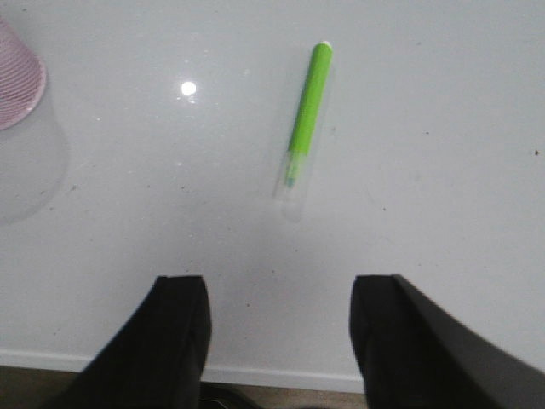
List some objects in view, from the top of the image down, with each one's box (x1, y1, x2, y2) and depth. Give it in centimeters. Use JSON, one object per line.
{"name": "pink mesh cup", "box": [0, 17, 46, 130], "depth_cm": 31.9}
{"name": "green pen", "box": [284, 42, 332, 189], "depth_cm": 32.7}

